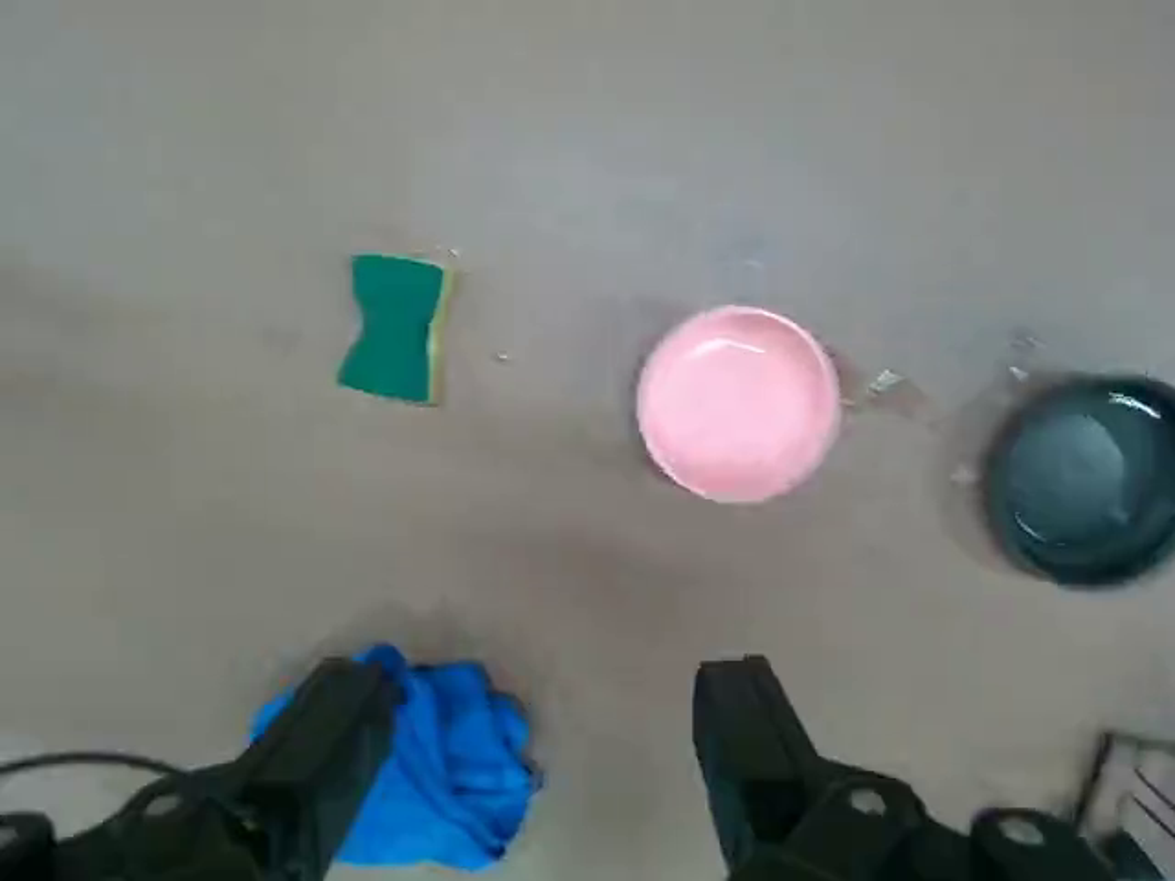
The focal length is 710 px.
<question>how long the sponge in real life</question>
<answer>Probably 105 millimetres.</answer>
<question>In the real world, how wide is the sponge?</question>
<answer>Close to 62 millimetres.</answer>
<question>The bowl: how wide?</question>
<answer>Looks like 141 millimetres.</answer>
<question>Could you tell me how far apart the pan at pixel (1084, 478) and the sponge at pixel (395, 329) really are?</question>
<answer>It comes to 536 millimetres.</answer>
